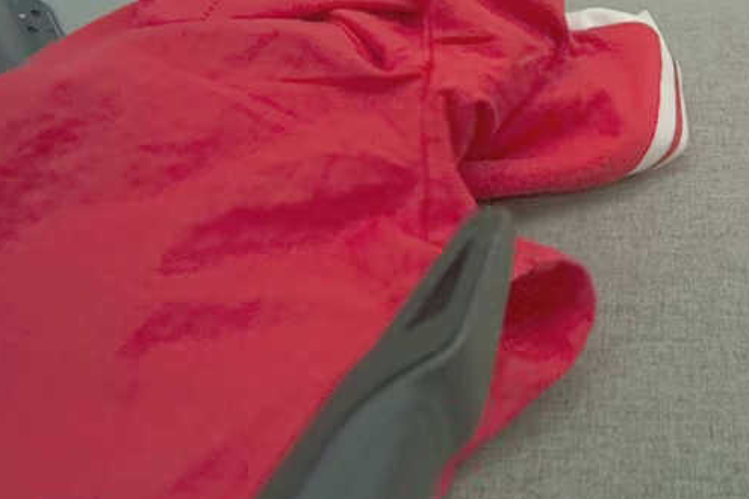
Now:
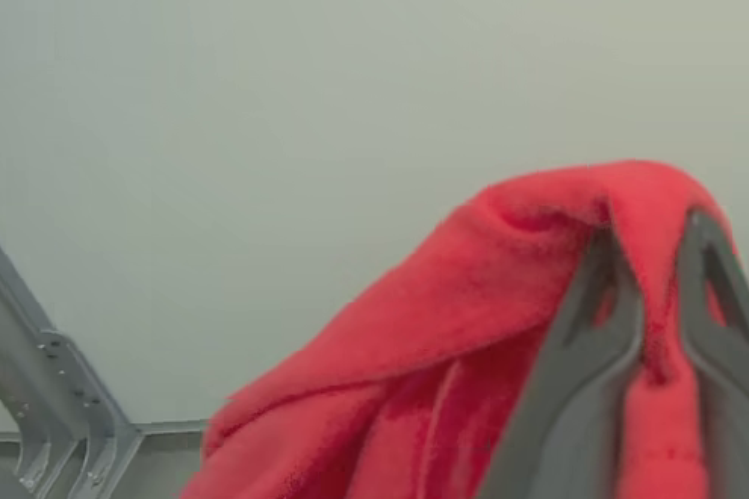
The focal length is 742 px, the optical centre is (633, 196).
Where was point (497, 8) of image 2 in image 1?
out of view
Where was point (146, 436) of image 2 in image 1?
hidden
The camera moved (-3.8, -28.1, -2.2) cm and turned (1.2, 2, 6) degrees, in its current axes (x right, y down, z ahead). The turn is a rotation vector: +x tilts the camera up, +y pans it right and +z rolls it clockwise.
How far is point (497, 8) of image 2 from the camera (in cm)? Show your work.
In image 1: out of view, so can't triangulate
Depth by eye ≈ 53.3 cm
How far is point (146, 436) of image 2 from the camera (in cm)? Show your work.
In image 1: hidden, so can't triangulate
Depth by eye ≈ 79.7 cm
